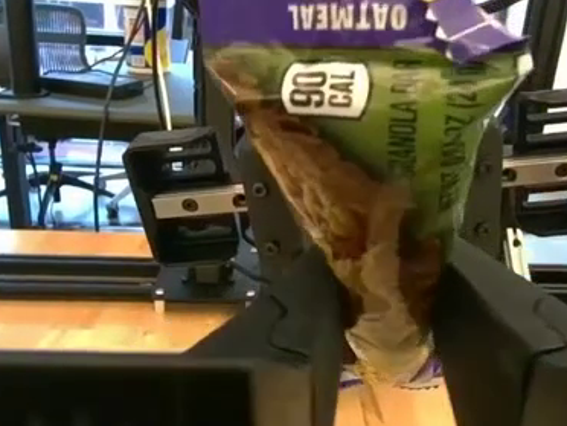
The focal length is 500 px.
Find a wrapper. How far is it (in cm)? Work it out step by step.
Position in the image: (368, 69)
Endpoints: (280, 188), (527, 61)
Size in pixels = √((527 − 280)² + (188 − 61)²) = 278 px
True size ≈ 4.2 cm
Depth = focal length × true size ÷ size in pixels = 500 × 4.2 ÷ 278 = 7.6 cm
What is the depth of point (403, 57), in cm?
6.9
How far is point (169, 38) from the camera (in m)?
1.239
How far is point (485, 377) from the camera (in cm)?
6.7
